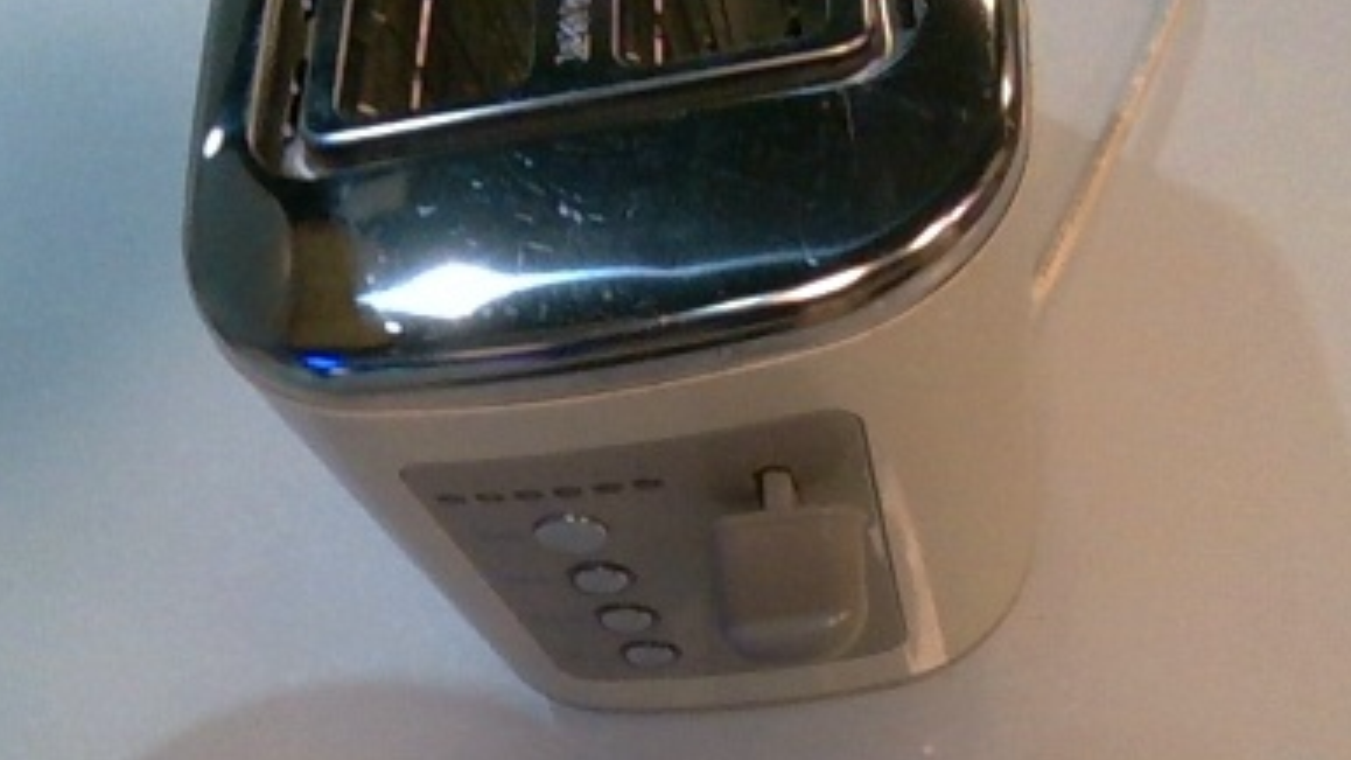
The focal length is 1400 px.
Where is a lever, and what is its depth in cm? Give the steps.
Pixel: (789, 572)
Edges: (719, 563), (866, 563)
Apparent span = 866 - 719 = 147 px
Actual span ≈ 2.8 cm
Distance from the camera = focal length × actual span / apparent span = 1400 × 2.8 / 147 = 26.7 cm
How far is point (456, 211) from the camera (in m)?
0.227
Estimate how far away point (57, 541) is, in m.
0.467
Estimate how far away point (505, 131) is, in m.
0.232
